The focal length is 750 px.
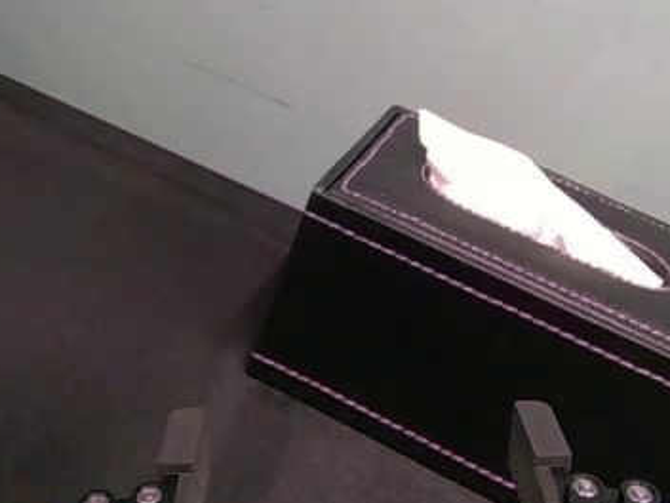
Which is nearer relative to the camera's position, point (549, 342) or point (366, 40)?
point (549, 342)

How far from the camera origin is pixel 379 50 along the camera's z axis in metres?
0.66

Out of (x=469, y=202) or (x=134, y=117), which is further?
(x=134, y=117)

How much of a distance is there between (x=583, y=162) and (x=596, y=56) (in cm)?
9.2

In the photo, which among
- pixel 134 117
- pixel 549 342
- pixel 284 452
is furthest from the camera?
pixel 134 117

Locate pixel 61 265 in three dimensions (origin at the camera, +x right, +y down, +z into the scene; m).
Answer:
(-0.126, 0.006, 0.342)

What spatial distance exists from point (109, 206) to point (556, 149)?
1.334ft

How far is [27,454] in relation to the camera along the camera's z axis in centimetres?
25.8

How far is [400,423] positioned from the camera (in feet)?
1.02

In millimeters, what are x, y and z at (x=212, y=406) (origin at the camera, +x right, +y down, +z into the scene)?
(-49, 62, 303)

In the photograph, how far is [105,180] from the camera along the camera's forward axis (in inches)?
16.14

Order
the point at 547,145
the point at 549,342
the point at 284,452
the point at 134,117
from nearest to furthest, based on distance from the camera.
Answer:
1. the point at 549,342
2. the point at 284,452
3. the point at 547,145
4. the point at 134,117

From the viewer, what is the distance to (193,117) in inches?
29.16

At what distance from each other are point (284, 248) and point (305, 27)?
0.32 m

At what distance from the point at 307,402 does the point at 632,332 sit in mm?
133

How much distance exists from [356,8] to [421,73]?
0.264 ft

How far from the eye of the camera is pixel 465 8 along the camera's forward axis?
61.7cm

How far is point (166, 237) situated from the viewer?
0.39 metres

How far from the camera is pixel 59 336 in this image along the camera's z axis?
30.7cm

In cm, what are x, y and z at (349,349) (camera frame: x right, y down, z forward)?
(0.5, 3.9, 30.3)

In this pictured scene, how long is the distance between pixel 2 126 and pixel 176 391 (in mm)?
216

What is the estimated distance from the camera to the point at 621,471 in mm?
285
